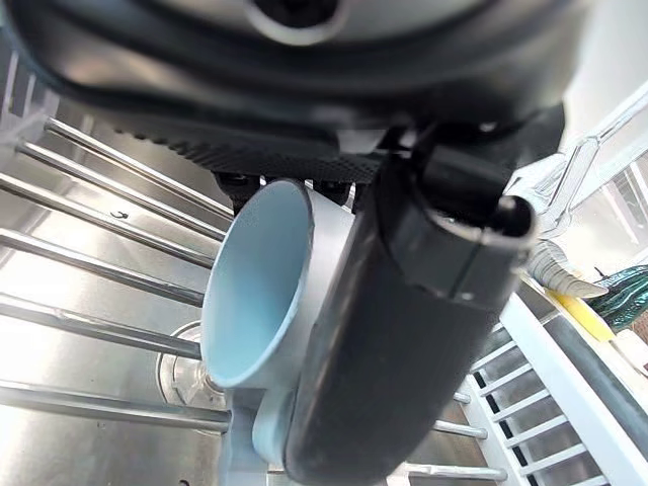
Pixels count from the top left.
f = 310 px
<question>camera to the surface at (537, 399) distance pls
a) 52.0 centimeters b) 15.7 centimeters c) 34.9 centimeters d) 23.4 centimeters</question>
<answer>d</answer>
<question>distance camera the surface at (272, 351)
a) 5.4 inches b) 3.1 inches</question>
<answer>b</answer>
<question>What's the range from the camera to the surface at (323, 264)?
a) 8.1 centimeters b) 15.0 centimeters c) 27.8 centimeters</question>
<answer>a</answer>
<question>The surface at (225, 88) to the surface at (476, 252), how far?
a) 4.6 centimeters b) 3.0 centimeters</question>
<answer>a</answer>
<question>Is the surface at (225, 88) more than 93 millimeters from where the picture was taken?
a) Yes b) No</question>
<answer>b</answer>
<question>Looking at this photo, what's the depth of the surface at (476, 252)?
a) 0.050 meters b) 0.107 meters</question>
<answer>a</answer>
